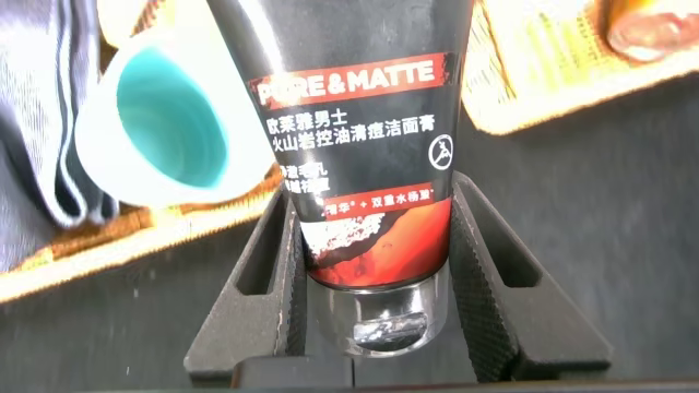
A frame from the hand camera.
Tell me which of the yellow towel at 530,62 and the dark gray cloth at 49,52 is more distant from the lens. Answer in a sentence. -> Comparing the dark gray cloth at 49,52 and the yellow towel at 530,62, the more distant object is the yellow towel.
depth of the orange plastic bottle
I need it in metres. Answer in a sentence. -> Along the camera's viewing axis, the orange plastic bottle is 0.262 m out.
